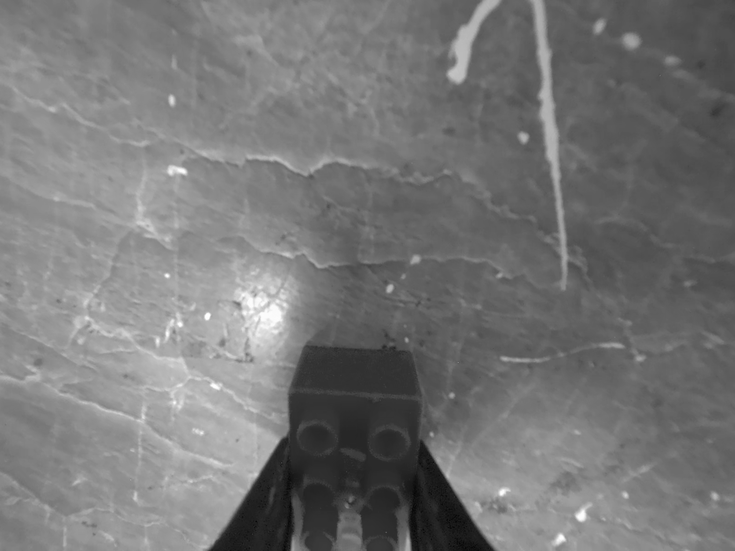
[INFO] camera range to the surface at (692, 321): 3 inches
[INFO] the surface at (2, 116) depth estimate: 3 inches
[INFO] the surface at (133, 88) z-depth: 3 inches
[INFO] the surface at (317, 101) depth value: 3 inches
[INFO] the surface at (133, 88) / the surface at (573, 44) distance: 4 inches
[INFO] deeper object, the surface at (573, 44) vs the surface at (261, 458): the surface at (261, 458)
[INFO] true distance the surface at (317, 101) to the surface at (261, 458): 4 inches
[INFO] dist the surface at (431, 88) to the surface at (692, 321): 3 inches
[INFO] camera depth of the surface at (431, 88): 3 inches
